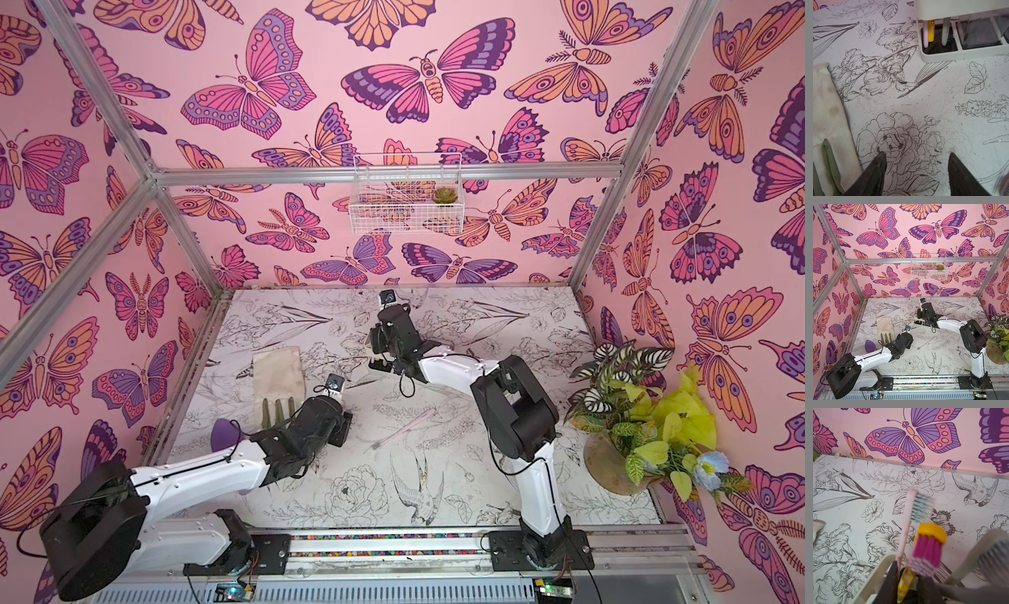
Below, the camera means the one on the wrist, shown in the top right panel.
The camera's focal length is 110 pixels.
Seen from the camera, which is farther off, the white toothbrush holder at (943, 57) or point (978, 8)?
Answer: the white toothbrush holder at (943, 57)
Please report the distance between the lens and the slot floor at (937, 47).
Answer: around 20.8 cm
From where this photo was taken, how far away is point (816, 56)?
Answer: around 28.0 cm
